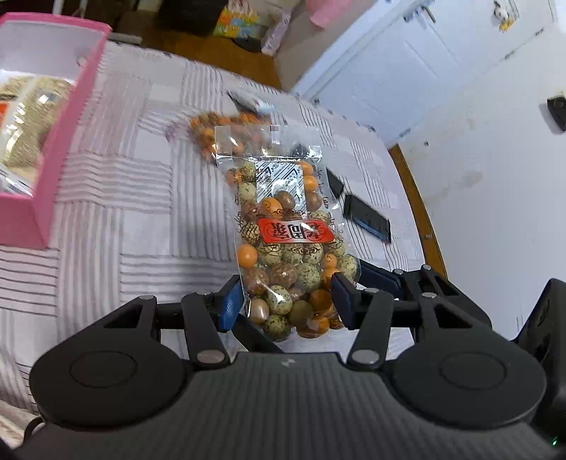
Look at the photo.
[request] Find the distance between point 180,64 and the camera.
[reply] 42.2 cm
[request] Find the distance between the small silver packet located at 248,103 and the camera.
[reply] 42.5 cm
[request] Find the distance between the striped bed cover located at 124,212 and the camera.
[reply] 25.5 cm
